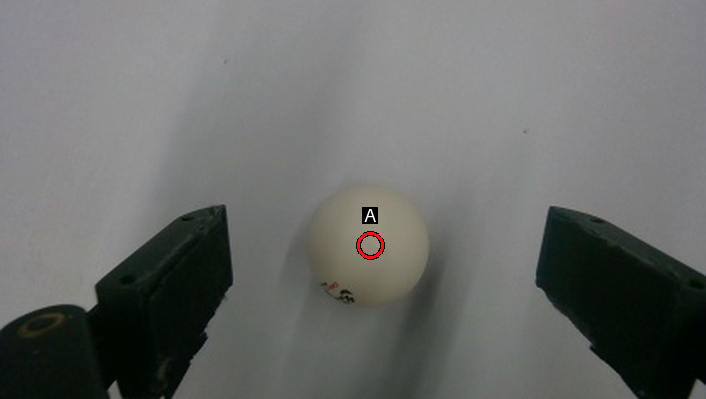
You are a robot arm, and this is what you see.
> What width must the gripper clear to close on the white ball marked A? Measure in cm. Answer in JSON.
{"estimate_cm": 3.8}
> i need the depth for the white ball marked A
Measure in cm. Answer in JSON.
{"estimate_cm": 10.6}
